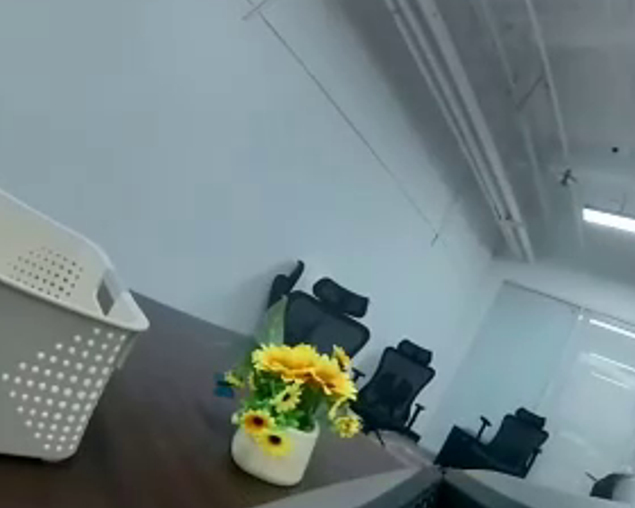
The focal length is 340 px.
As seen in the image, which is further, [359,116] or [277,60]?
[359,116]

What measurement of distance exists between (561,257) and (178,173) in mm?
3773

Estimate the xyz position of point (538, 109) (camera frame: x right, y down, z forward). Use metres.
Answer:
(2.019, -1.490, 2.738)

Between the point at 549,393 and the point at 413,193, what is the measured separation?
244.0 centimetres

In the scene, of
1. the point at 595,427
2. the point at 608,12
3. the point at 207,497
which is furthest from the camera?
the point at 595,427

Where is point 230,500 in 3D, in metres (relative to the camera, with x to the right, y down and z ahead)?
(-0.106, 0.243, 0.315)

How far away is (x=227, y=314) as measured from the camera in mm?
2146

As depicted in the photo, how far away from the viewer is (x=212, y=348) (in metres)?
0.810

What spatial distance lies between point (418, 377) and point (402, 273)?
91.7cm

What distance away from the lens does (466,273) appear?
11.538 feet

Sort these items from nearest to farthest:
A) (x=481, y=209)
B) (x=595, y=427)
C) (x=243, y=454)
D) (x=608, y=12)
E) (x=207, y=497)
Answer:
(x=207, y=497) → (x=243, y=454) → (x=608, y=12) → (x=595, y=427) → (x=481, y=209)

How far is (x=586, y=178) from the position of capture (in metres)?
2.636

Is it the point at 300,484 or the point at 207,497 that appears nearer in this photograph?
the point at 207,497

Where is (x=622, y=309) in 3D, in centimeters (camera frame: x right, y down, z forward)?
(306.1, 53.1, 252.0)

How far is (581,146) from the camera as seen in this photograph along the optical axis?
8.825 feet

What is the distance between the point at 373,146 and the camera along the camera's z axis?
8.099 ft

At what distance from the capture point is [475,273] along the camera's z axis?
11.970 ft

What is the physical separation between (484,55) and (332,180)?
1.829 m

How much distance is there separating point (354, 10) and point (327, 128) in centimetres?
82.9

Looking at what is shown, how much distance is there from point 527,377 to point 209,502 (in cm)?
361.4

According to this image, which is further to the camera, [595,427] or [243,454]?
[595,427]

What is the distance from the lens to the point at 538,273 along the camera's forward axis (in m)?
3.351

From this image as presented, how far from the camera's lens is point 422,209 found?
2.905m
